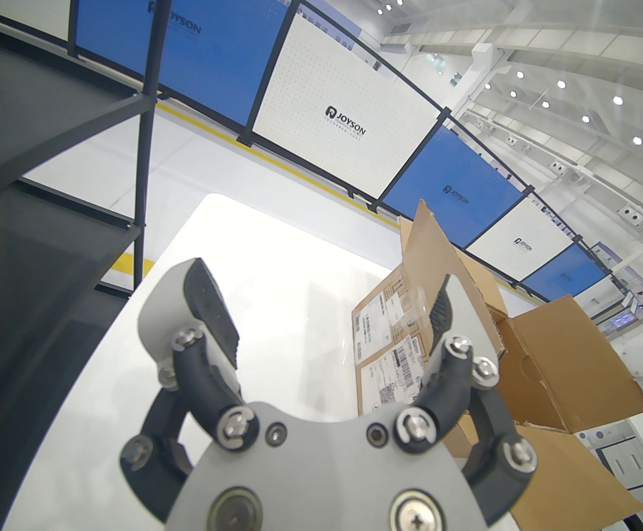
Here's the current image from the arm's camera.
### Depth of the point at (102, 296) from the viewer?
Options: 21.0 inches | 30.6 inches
30.6 inches

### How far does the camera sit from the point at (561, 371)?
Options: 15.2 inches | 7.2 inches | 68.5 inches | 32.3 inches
15.2 inches

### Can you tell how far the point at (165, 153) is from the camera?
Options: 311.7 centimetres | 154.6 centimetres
154.6 centimetres

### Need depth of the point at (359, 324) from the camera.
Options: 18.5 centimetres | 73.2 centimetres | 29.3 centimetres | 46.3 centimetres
46.3 centimetres

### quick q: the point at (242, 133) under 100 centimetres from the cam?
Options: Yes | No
No

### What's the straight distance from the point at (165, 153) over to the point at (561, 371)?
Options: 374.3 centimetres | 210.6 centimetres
210.6 centimetres

